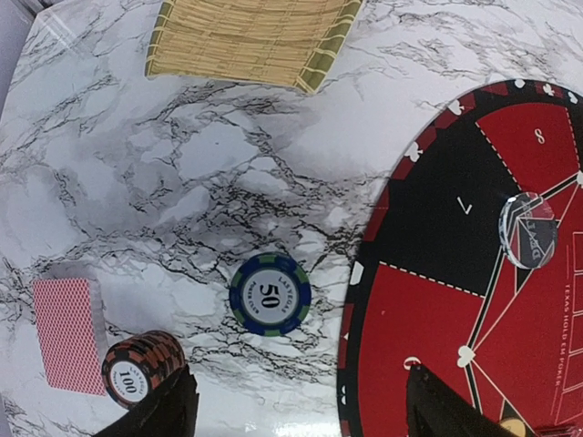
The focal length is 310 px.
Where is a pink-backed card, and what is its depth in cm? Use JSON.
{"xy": [67, 304], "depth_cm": 17.9}
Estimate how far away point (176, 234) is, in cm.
20.2
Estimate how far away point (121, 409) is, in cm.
18.5
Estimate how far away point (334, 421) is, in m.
0.185
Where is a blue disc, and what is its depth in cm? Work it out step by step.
Pixel: (270, 291)
Edges: (241, 324), (299, 266)
Apparent size = √((299 − 241)² + (324 − 266)²) = 82 px
Physical size ≈ 4.0 cm
Distance = focal length × physical size / apparent size = 310 × 4.0 / 82 = 15.1 cm
